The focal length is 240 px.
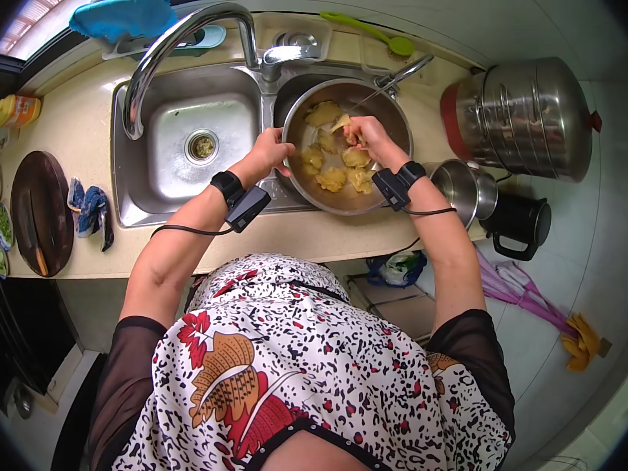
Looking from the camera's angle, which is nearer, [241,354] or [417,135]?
[241,354]

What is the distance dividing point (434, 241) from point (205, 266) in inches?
19.31

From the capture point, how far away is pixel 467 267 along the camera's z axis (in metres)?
0.30

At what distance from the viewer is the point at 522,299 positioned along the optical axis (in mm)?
610

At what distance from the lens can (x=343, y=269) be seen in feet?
5.13

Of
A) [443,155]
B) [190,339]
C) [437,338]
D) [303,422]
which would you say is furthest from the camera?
[443,155]

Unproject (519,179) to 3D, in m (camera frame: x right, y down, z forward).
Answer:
(0.775, -0.211, 0.647)

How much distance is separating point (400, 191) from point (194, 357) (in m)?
0.36

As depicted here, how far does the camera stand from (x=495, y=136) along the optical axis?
39.0cm

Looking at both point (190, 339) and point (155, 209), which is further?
point (155, 209)

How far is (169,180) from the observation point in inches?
24.71

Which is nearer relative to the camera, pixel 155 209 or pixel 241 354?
pixel 241 354

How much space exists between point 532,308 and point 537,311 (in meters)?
0.03

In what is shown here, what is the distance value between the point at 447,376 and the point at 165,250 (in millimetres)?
348

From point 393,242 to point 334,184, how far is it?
0.23 m

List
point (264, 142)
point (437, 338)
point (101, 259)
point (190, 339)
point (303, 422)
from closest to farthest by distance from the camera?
point (303, 422), point (190, 339), point (437, 338), point (264, 142), point (101, 259)

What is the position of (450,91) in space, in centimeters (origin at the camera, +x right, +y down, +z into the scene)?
(38.0, -40.2, 50.7)

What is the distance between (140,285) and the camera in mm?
233

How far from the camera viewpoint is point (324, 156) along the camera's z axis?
1.689ft

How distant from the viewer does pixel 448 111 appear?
50.8 centimetres

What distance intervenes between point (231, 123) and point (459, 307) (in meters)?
0.70

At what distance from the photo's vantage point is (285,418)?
0.477 ft

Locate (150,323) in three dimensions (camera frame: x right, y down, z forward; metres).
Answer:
(-0.175, 0.095, 0.202)
